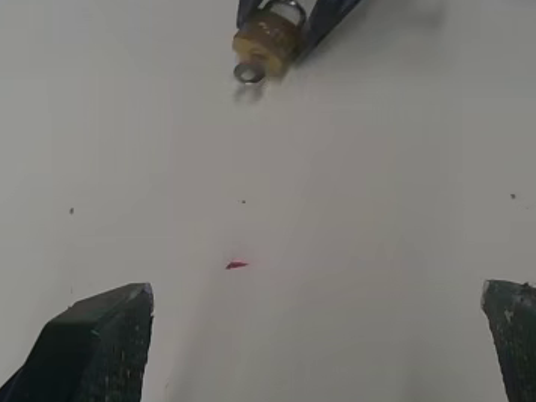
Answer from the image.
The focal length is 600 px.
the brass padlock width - 27 mm.
